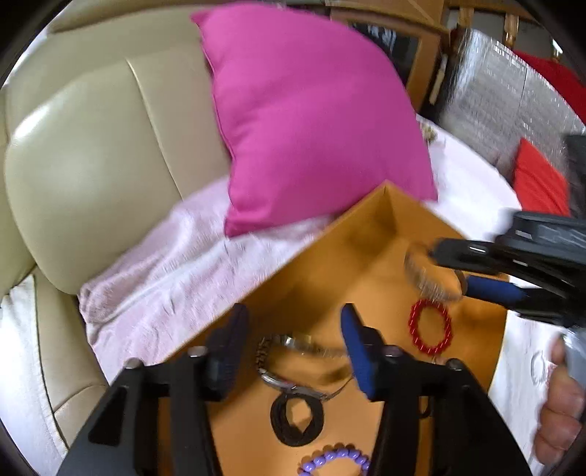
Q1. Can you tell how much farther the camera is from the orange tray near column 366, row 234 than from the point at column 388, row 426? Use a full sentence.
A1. Depth-wise, the orange tray near column 366, row 234 exceeds the point at column 388, row 426 by 22.1 cm.

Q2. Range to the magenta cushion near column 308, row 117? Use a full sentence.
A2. In this image, the depth of the magenta cushion near column 308, row 117 is roughly 19.4 cm.

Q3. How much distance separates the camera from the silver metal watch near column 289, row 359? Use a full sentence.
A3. The image puts the silver metal watch near column 289, row 359 at a depth of 16.9 cm.

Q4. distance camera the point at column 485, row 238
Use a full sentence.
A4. The camera depth at the point at column 485, row 238 is 31.9 cm.

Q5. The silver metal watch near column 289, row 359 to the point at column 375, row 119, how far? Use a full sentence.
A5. The vector from the silver metal watch near column 289, row 359 to the point at column 375, row 119 has a length of 27.9 cm.

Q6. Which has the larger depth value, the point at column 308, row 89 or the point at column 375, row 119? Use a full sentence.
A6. Comparing the point at column 308, row 89 with the point at column 375, row 119, the object at greater depth is the point at column 375, row 119.

